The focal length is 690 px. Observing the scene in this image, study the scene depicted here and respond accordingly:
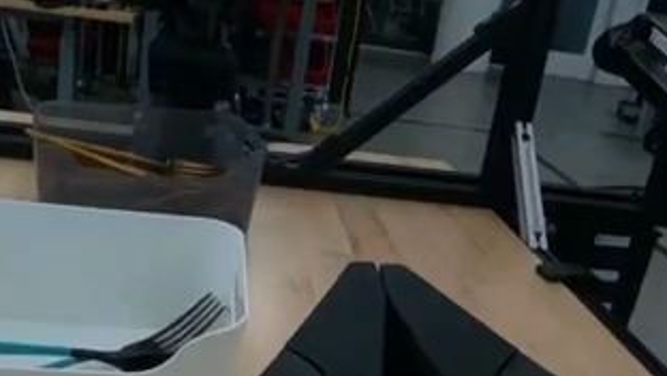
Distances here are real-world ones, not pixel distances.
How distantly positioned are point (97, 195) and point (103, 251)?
0.318 ft

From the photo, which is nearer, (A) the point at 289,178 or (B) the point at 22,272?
(B) the point at 22,272

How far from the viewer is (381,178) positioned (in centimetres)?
80.6

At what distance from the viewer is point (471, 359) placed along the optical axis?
2.87 inches

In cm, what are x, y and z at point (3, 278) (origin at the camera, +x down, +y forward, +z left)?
(5.6, 42.4, 20.4)

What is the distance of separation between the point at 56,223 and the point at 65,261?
27 mm

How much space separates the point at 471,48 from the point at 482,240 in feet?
0.707

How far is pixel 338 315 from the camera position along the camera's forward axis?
8.5 cm

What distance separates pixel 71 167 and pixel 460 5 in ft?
16.149

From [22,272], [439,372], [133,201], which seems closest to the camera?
[439,372]

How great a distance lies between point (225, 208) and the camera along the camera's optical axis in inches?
23.01

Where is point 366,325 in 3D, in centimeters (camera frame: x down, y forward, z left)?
(1.6, 8.1, -0.4)

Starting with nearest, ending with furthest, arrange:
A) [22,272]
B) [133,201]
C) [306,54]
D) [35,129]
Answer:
[22,272]
[133,201]
[35,129]
[306,54]

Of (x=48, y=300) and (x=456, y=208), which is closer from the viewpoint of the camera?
(x=48, y=300)

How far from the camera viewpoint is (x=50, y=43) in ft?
10.474

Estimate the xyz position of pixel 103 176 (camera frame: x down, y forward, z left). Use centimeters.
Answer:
(-0.9, 53.8, 18.0)

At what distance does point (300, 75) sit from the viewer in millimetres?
3287

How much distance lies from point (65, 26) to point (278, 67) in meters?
1.037

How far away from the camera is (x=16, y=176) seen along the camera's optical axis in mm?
682

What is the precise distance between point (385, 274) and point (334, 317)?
0.019 m

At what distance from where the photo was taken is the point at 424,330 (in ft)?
0.267

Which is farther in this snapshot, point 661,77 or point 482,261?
point 661,77

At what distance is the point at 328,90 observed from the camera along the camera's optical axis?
3.867 metres
